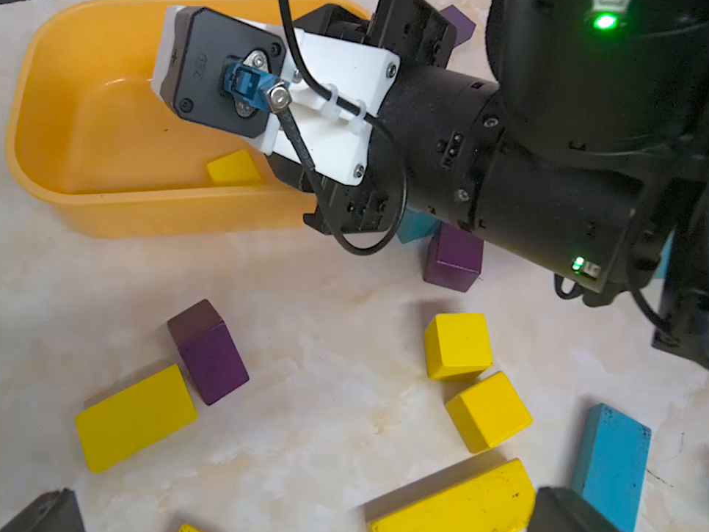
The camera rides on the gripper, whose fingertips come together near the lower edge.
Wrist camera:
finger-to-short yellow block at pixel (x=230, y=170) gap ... 25.0cm
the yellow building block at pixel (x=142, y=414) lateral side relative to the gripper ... left
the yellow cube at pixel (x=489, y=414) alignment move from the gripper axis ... right: 10.2cm, down: 11.2cm
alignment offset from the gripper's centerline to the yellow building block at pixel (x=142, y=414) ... left: 8.9cm, down: 11.6cm
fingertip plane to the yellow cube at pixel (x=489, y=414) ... 13.7cm
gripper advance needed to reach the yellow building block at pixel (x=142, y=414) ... 14.1cm
